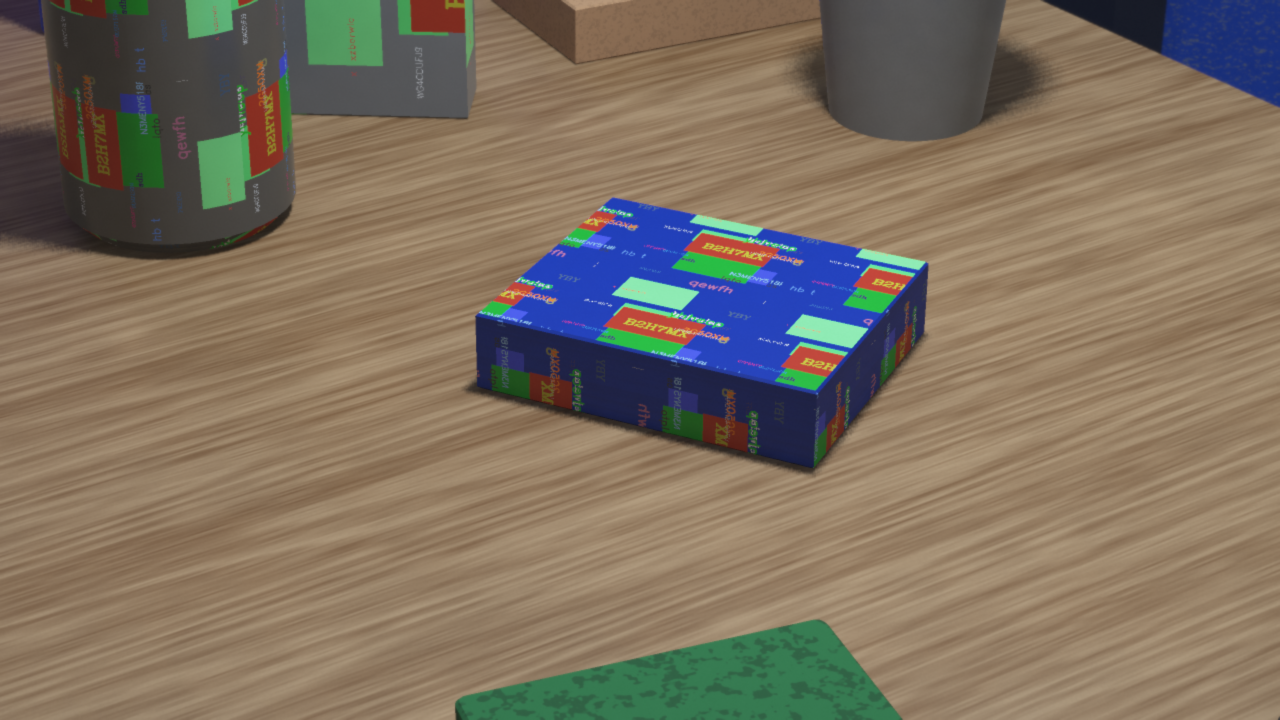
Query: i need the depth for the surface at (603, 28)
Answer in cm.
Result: 101.7
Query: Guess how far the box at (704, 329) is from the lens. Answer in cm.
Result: 76.7
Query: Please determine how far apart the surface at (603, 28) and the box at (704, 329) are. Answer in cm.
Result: 28.1
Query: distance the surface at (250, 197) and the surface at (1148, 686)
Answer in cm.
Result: 36.3
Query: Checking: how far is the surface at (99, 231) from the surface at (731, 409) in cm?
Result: 24.6
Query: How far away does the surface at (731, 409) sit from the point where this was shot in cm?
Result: 74.9
